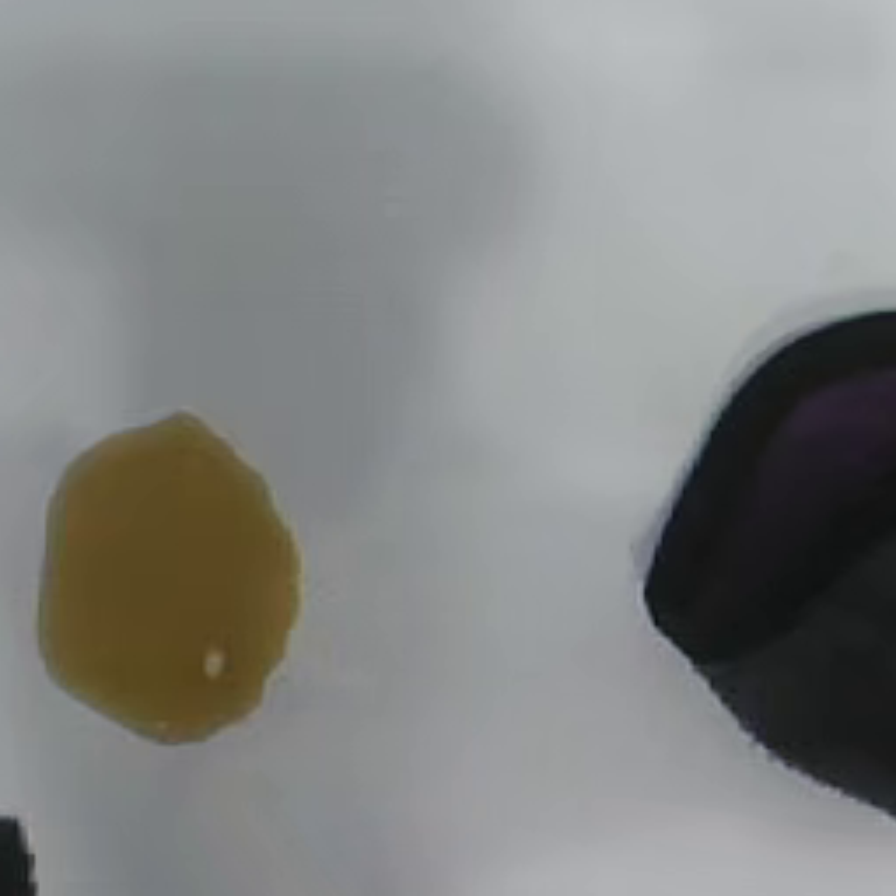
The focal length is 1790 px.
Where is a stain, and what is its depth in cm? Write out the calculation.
Position in the image: (173, 561)
Endpoints: (157, 739), (186, 415)
Span in the image = √((186 - 157)² + (739 - 415)²) = 325 px
Real span ≈ 5.4 cm
Distance from the camera = focal length × real span / span in the image = 1790 × 5.4 / 325 = 29.7 cm
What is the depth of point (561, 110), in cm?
29.1
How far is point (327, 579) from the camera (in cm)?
29.6
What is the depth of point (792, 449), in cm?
26.8
